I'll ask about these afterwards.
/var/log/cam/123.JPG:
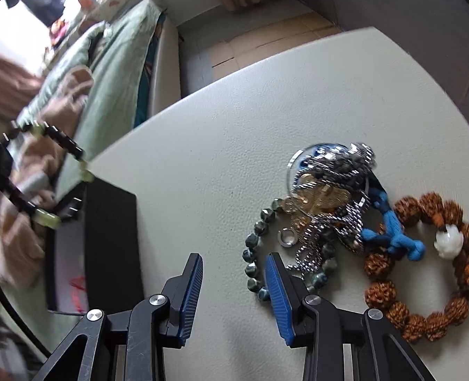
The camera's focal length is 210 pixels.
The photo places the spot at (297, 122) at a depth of 151mm.
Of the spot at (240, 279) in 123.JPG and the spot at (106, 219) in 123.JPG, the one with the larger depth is the spot at (106, 219) in 123.JPG.
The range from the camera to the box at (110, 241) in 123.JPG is 147mm.
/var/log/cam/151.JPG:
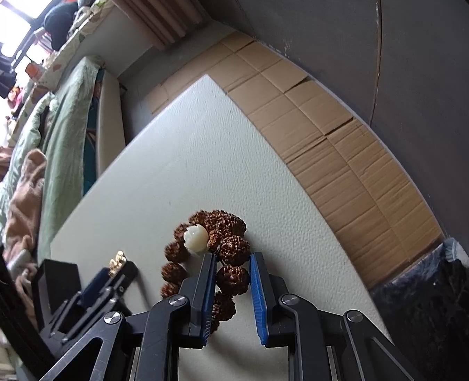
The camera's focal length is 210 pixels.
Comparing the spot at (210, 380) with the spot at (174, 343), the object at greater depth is the spot at (210, 380).
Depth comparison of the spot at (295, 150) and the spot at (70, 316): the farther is the spot at (295, 150).
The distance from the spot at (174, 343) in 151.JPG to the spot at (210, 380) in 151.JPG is 120mm.
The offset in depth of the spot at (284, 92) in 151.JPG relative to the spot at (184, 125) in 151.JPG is 504mm.
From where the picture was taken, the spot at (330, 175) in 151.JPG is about 560mm away.
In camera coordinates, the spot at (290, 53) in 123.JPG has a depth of 177mm.
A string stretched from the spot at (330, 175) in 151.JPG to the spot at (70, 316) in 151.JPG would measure 624mm.
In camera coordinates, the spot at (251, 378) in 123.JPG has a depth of 100mm.
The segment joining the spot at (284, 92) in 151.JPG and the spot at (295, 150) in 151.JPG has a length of 255mm.
